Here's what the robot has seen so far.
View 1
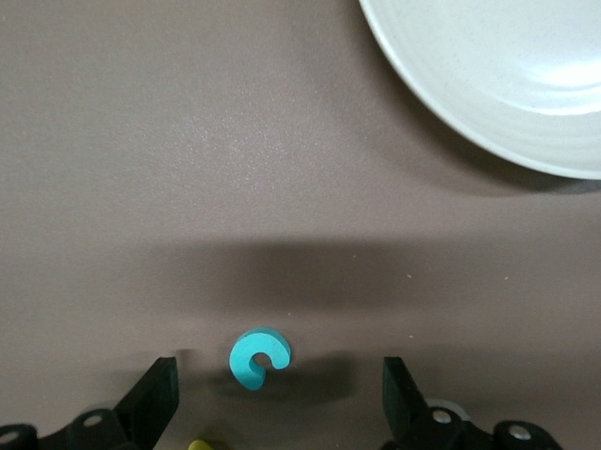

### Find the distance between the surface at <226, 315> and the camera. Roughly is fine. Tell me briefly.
I'd estimate 160 millimetres.

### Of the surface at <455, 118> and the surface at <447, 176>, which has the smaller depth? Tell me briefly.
The surface at <455, 118>, I think.

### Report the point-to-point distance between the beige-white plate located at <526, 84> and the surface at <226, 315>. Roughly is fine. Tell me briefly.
My estimate is 163 millimetres.

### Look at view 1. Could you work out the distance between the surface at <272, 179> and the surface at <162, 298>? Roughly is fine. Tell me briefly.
That's roughly 71 millimetres.

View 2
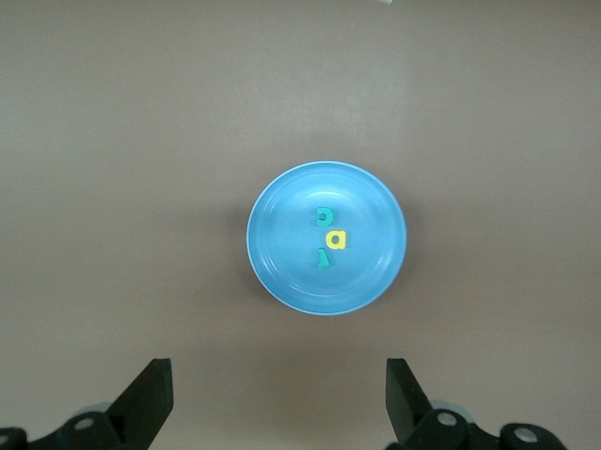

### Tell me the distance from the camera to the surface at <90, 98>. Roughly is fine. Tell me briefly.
Roughly 452 millimetres from the viewpoint.

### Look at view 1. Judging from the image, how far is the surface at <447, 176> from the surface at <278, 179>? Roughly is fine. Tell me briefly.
74 millimetres

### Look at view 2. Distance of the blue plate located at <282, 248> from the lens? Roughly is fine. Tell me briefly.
That's 474 millimetres.

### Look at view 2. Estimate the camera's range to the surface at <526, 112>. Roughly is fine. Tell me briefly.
Around 436 millimetres.

